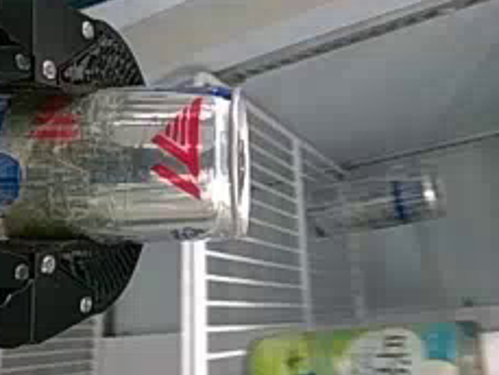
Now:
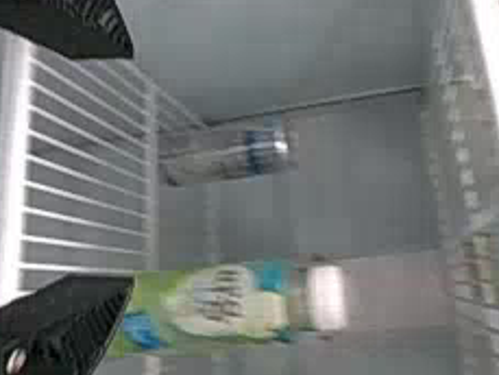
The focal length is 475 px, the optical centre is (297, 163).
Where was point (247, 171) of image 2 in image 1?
[395, 220]
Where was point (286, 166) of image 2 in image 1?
[435, 215]
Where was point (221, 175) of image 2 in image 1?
[369, 225]
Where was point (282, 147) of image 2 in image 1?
[429, 195]
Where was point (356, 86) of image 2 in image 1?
out of view
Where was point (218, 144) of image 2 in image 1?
[365, 196]
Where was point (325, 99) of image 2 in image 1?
[466, 137]
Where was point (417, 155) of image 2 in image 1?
out of view
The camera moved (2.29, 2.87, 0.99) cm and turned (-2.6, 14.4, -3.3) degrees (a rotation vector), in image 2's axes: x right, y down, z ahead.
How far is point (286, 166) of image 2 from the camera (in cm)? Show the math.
In image 1: (435, 215)
Lens distortion: small
Without the rotation = (435, 215) rotated by (2.6, -14.4, 3.3) degrees = (309, 196)
Parallax in y = 196 - 166 = 30 px
Pixels from centre = 196 - 163 = 33 px
Depth = (focal length · move down - pixels from centre · move ahead) / parallax = (475 · 2.87 - 33 · 0.99) / 30 = (1363.25 - 32.67) / 30 = 1330.58 / 30 = 44.4 cm
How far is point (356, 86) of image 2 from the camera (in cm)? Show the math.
In image 1: out of view, so can't triangulate
Estimated depth ≈ 54.8 cm
